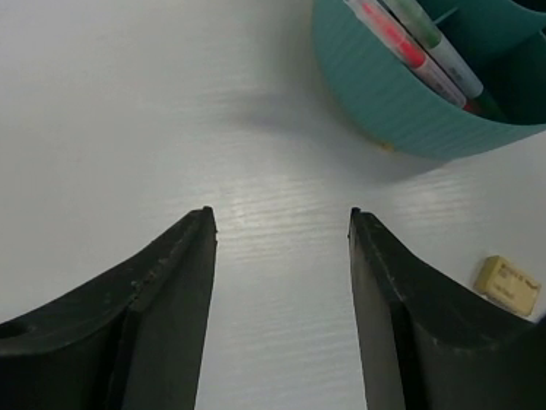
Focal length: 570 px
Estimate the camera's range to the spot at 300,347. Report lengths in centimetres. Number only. 30.2
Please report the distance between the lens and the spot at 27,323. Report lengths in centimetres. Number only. 8.2
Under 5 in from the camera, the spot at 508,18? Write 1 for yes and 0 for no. 0
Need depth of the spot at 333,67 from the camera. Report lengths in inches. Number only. 11.1
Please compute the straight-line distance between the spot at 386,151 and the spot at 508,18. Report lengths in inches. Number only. 4.5
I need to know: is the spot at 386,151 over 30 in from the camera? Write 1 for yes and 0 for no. 0
